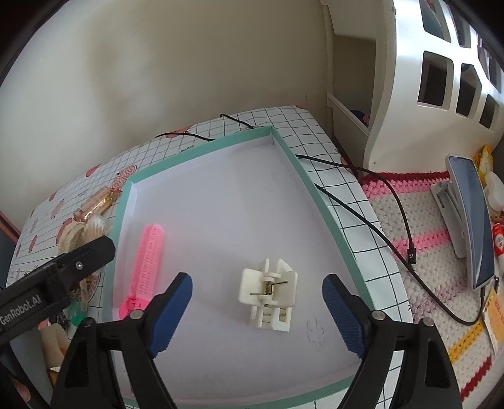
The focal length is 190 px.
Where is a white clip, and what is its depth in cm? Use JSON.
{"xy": [270, 293], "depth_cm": 11.1}
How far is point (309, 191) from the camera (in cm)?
18.1
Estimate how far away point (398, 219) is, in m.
0.175
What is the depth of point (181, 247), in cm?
19.0
